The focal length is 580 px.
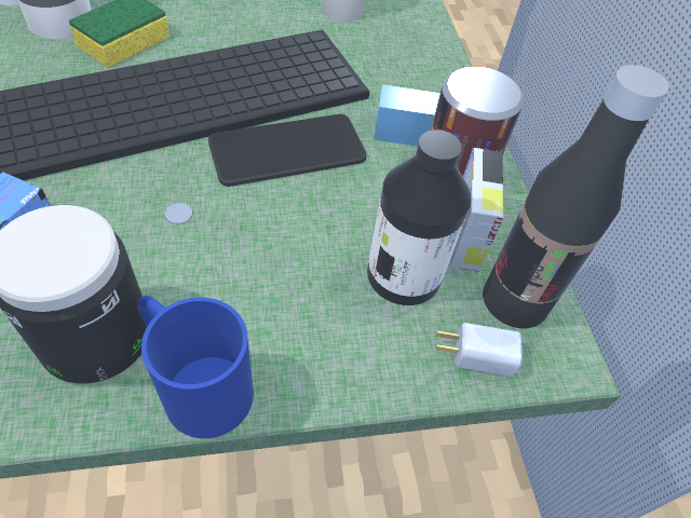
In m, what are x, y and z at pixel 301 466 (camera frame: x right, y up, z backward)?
(-0.093, -0.442, -1.234)

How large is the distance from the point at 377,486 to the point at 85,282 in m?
1.008

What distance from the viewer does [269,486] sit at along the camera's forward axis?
1.205m

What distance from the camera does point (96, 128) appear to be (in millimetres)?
585

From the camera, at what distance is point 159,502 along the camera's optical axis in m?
1.169

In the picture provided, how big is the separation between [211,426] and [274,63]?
439 millimetres

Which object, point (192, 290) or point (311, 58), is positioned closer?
point (192, 290)

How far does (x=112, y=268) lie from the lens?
0.376 m

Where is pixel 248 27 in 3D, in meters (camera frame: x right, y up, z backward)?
(-0.123, 0.295, -0.739)

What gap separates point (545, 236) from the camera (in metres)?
0.411

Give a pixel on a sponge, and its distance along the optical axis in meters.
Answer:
(119, 29), 0.655 meters

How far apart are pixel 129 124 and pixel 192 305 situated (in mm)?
283

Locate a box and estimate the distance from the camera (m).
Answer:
(482, 209), 0.475 m

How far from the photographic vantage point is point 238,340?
412 millimetres

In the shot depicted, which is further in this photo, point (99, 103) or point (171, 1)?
point (171, 1)

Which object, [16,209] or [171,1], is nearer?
[16,209]

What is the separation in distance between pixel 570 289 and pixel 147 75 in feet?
1.628

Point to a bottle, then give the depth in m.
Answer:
(419,221), 0.418 m

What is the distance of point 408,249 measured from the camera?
0.444 meters

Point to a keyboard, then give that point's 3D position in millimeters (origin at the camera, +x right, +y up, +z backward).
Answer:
[170,103], at (-186, 165, -614)

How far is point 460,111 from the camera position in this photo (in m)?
0.503
